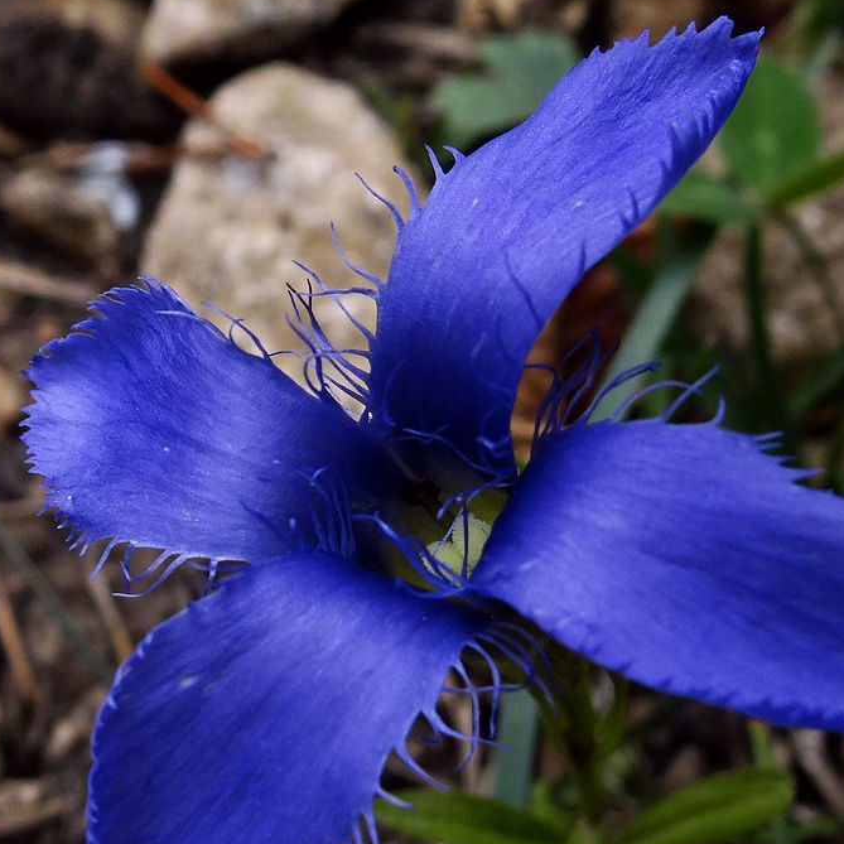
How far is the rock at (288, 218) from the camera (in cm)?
24.6
